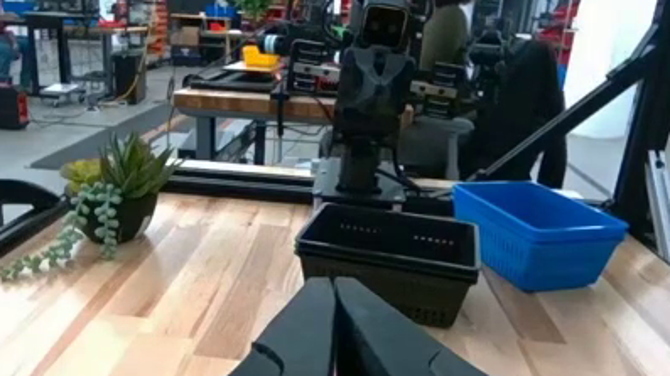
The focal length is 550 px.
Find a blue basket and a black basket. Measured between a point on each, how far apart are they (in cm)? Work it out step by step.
Blue basket: pixel (551, 240), depth: about 51.3 cm
Black basket: pixel (356, 233), depth: about 56.7 cm
Offset in the image plane: about 17.7 cm
Depth offset = 56.7 - 51.3 = 5.4 cm
Straight-line distance = sqrt(offset in the image plane^2 + depth offset^2) = sqrt(17.7^2 + 5.4^2) = 18.5 cm
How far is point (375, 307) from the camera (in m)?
0.09
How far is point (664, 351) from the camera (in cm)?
45.5
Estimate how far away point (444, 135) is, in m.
0.74
